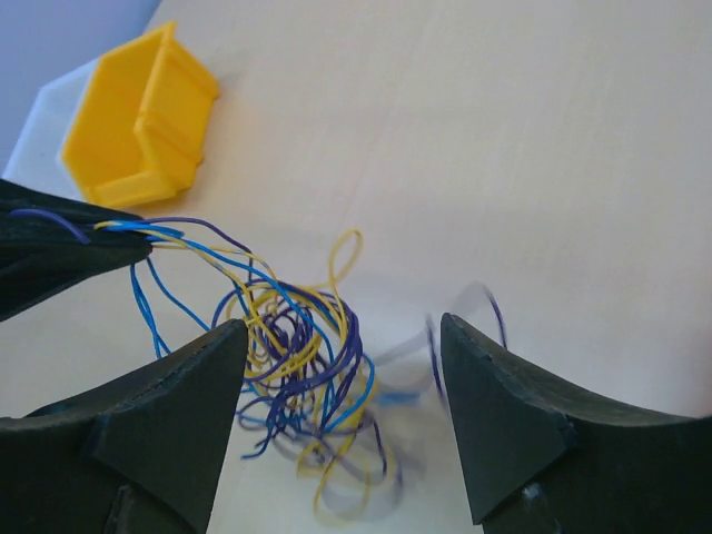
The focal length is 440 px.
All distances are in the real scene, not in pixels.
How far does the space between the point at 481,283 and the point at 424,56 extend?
213 millimetres

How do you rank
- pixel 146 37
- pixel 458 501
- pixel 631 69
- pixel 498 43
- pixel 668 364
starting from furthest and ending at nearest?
pixel 146 37
pixel 498 43
pixel 631 69
pixel 458 501
pixel 668 364

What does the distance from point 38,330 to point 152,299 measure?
0.188 metres

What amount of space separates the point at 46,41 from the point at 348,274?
0.604m

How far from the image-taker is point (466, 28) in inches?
14.11

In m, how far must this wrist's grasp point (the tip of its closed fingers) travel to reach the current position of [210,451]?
0.056

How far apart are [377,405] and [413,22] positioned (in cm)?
33.0

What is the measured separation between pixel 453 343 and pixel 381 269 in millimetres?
182

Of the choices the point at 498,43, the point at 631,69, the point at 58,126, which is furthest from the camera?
the point at 58,126

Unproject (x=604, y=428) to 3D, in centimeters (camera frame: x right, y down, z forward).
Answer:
(2.9, 1.9, 5.1)

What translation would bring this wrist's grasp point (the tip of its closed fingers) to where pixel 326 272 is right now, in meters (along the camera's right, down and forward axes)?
(-0.019, -0.018, 0.183)

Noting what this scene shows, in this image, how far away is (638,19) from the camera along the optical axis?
28.9 cm

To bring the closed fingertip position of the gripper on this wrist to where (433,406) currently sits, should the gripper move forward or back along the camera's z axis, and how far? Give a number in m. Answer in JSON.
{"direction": "forward", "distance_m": 0.109}

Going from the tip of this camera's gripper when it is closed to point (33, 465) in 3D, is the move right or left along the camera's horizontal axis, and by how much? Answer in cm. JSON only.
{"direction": "left", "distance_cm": 3.4}

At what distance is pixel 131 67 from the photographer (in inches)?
19.19

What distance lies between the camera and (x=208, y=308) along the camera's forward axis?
1.232 ft

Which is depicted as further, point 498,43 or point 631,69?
point 498,43

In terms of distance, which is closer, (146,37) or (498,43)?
(498,43)

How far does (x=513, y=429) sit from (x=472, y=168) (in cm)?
25.2

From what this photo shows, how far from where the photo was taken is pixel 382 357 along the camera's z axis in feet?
0.934

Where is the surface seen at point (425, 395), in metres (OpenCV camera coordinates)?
(0.040, 0.075, 0.262)

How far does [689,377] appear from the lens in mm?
207

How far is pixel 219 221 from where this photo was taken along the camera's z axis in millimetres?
412

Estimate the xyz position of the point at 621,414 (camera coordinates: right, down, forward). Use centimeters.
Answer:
(4.0, 2.2, 6.7)

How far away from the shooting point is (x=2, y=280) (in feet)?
0.575

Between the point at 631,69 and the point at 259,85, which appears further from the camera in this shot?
the point at 259,85

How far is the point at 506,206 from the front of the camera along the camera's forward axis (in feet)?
0.929
